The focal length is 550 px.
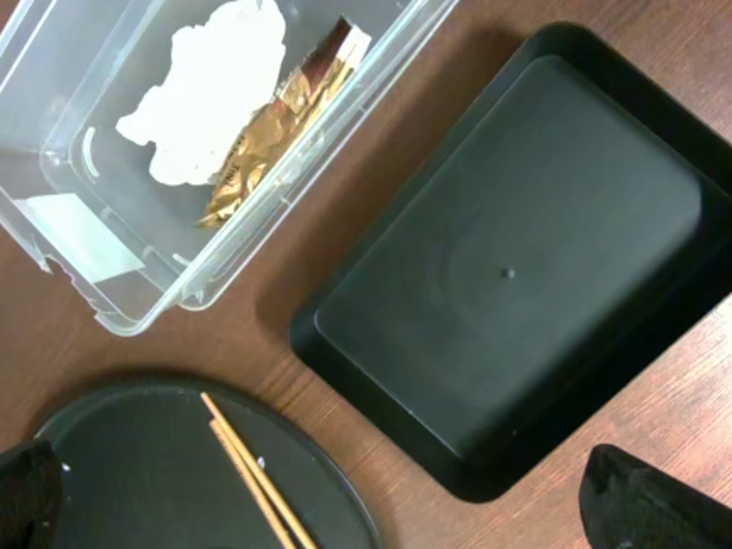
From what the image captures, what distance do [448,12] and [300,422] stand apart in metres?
0.320

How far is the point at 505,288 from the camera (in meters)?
0.397

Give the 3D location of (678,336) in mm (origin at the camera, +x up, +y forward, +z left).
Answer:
(-39, 366, -197)

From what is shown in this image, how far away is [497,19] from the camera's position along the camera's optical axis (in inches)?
14.54

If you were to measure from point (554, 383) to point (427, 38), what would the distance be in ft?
0.839

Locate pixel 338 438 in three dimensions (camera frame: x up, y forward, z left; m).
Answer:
(-0.130, 0.437, 0.023)

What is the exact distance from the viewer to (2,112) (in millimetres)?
343

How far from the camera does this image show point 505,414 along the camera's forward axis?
41.2cm

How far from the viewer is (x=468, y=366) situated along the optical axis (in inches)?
16.15

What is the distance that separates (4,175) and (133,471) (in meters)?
0.271

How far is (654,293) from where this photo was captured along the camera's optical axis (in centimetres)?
38.3

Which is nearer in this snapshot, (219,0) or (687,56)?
(687,56)

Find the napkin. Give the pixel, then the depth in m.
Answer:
(204, 83), 0.352 m

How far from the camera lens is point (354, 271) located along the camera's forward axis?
0.412 m

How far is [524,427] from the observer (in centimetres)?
40.9

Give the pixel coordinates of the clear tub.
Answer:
(85,256)

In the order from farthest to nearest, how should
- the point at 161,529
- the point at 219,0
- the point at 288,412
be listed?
1. the point at 161,529
2. the point at 288,412
3. the point at 219,0

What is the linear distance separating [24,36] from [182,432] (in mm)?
317
